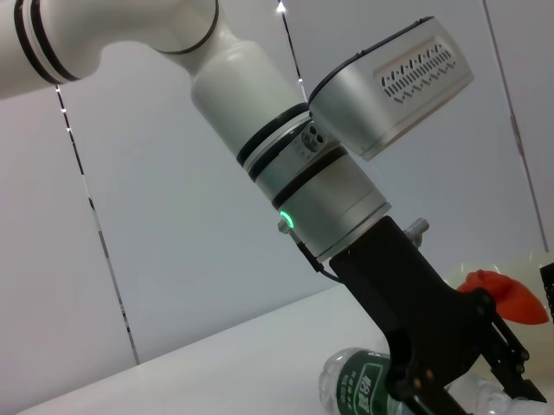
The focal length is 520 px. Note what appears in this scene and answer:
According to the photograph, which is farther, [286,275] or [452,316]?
[286,275]

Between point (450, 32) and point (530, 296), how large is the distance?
341 mm

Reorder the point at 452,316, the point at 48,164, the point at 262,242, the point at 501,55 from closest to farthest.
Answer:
the point at 452,316 → the point at 501,55 → the point at 48,164 → the point at 262,242

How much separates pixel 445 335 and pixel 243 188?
1.981 feet

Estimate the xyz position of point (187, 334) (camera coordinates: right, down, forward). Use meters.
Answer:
(-0.151, 0.200, 0.835)

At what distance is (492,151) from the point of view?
2.103ft

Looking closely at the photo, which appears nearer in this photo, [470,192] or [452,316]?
[452,316]

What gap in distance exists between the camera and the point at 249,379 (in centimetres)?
59.1

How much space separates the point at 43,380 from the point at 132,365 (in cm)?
12.2

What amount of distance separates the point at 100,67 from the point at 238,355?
0.478m

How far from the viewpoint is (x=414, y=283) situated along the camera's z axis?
0.322 metres

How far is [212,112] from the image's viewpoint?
363mm

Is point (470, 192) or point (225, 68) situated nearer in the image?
point (225, 68)

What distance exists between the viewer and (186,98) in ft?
2.805

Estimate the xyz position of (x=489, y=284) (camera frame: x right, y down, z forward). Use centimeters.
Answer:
(19.1, 7.1, 48.9)

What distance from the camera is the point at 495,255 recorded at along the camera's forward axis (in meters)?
0.679

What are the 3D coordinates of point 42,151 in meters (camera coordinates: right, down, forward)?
(-0.348, -0.083, 0.767)

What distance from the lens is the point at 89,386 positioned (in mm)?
736

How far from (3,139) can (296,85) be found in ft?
1.559

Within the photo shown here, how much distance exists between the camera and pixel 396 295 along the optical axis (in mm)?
320

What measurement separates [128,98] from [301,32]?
313 millimetres

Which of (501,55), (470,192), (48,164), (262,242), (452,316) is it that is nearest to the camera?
(452,316)

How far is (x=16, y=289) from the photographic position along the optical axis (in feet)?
2.443
